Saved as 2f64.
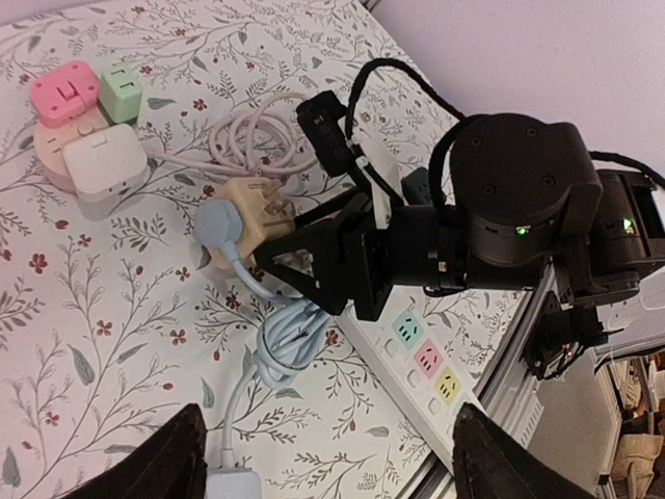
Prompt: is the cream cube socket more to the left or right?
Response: left

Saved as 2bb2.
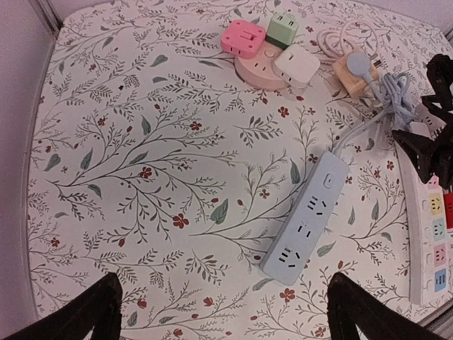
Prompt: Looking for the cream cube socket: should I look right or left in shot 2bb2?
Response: right

